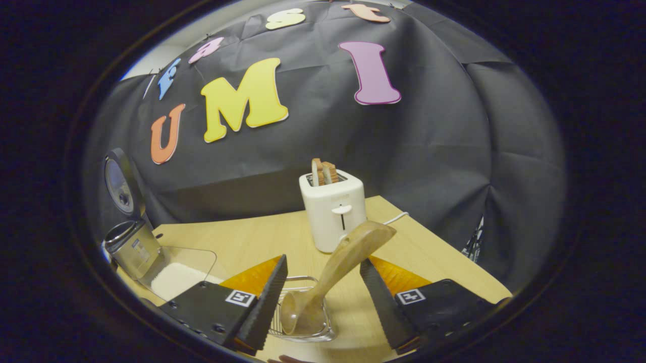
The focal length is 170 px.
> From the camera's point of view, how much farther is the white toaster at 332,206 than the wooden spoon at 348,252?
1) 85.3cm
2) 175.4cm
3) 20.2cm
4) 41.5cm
3
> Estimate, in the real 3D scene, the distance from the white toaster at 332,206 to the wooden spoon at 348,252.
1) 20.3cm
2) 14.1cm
1
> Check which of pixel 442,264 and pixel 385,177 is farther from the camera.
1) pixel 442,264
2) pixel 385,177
2
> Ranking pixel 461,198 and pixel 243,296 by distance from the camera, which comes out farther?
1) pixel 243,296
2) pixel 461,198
2
